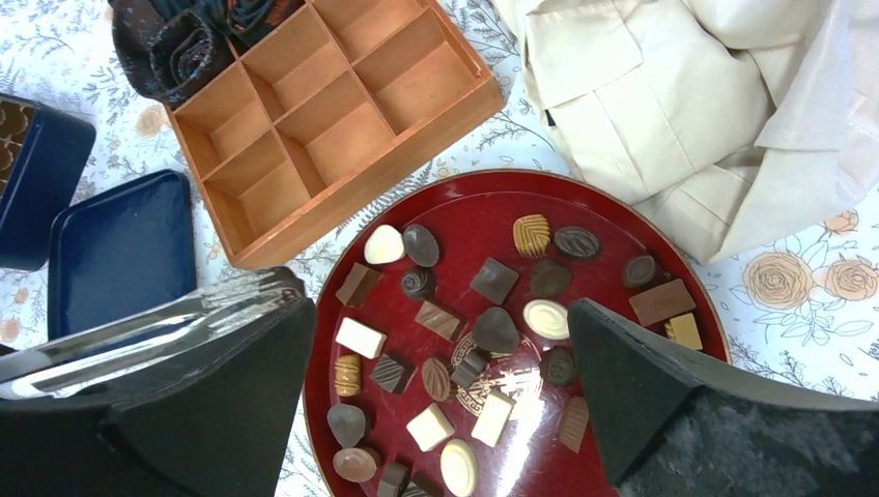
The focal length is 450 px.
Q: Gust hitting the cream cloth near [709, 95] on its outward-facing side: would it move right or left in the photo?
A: left
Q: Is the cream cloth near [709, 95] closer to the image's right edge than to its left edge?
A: yes
